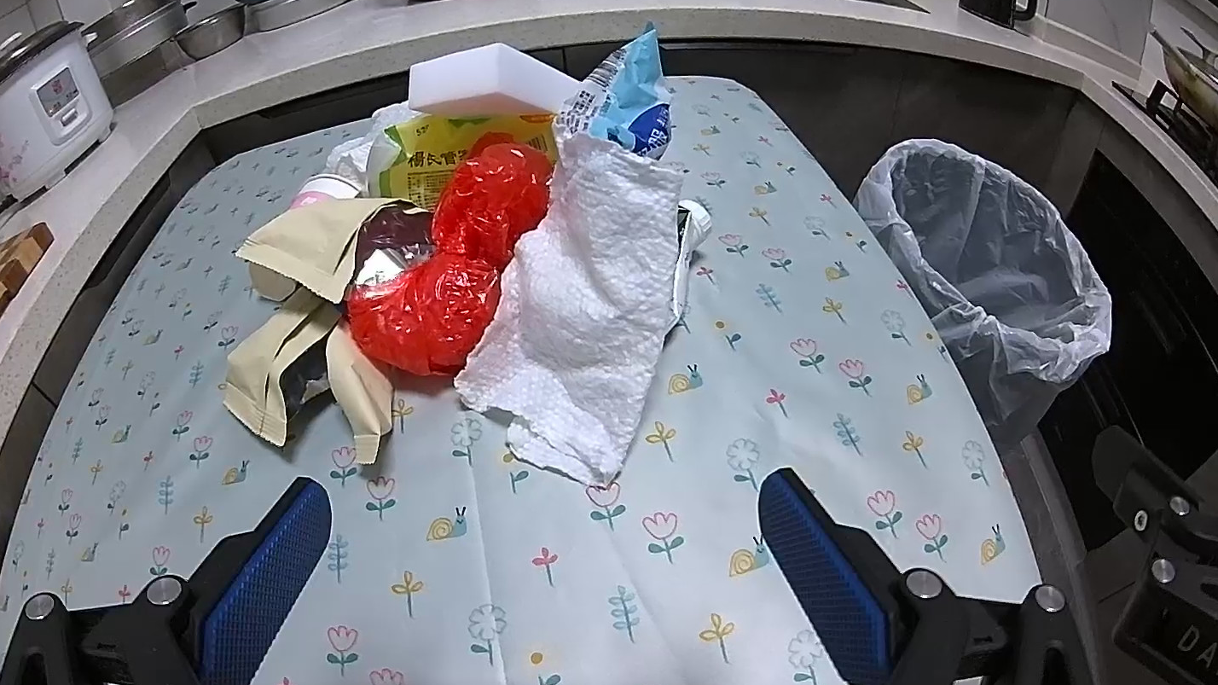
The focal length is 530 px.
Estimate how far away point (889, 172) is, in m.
0.348
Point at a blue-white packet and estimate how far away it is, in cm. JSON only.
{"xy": [621, 105], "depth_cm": 27.1}
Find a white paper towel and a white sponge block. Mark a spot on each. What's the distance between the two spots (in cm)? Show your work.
White paper towel: pixel (569, 348), depth ≈ 25.0 cm
White sponge block: pixel (493, 78), depth ≈ 26.1 cm
Offset across the image ≈ 14.9 cm
Depth offset = 26.1 − 25.0 = 1.1 cm
Straight-line distance = √(offset across the image² + depth offset²) = √(14.9² + 1.1²) = 14.9 cm
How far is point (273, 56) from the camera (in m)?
0.640
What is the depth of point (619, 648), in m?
0.183
